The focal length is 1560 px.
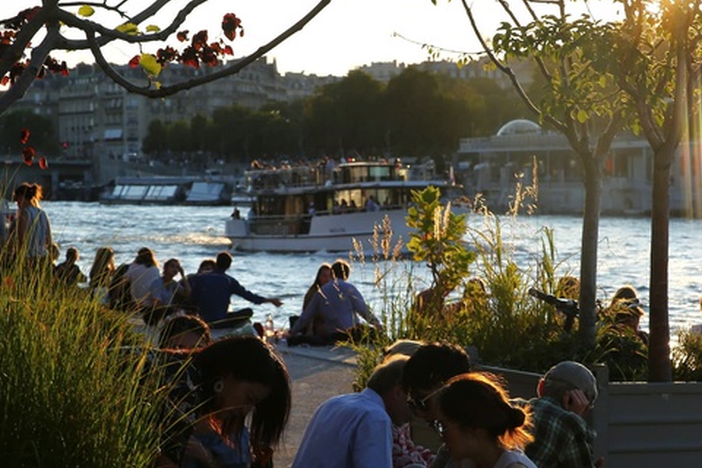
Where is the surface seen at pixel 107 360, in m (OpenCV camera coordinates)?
(-0.51, 0.26, 3.26)

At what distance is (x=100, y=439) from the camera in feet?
10.1

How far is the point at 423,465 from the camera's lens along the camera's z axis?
5.82 metres

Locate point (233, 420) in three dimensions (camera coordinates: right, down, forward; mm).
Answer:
(-357, 566, 4730)

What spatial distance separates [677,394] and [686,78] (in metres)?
2.15

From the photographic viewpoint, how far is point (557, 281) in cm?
836

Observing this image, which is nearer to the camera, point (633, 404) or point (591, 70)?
point (633, 404)

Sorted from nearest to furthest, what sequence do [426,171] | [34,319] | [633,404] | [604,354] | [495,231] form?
[34,319], [633,404], [604,354], [495,231], [426,171]

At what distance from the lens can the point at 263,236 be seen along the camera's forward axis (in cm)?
6300

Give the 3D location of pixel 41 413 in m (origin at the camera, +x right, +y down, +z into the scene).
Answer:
(-0.60, 0.35, 3.04)

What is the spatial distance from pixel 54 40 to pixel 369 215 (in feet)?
179

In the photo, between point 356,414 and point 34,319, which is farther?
point 356,414

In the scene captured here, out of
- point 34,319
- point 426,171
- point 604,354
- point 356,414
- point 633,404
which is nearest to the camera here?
point 34,319

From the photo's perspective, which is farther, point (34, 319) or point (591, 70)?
point (591, 70)

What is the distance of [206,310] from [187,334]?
9.00 meters

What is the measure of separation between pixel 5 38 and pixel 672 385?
117 inches

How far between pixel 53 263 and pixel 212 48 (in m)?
1.92

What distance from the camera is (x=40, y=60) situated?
16.9 feet

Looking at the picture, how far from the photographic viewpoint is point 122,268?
12.1 m

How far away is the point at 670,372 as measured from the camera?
679cm

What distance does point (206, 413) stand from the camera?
4.70m

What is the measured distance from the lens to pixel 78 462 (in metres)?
3.07

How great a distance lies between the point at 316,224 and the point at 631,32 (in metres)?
52.2
